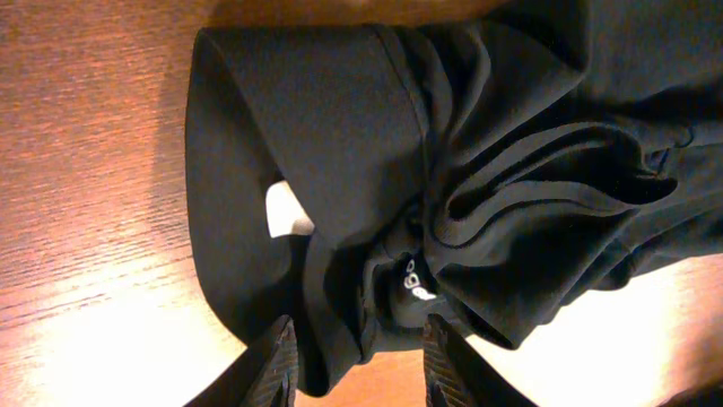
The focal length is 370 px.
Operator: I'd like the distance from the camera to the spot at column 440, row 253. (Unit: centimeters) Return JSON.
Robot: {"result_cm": 17}
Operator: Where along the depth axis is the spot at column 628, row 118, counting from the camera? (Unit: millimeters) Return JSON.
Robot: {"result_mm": 191}
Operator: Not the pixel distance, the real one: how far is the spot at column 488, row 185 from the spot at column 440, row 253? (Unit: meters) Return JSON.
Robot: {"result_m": 0.04}
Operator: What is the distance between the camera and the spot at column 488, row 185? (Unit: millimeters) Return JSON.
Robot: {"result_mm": 164}
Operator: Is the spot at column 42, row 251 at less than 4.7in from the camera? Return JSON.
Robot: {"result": false}
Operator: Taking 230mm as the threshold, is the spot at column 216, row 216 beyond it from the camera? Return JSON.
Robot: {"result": false}
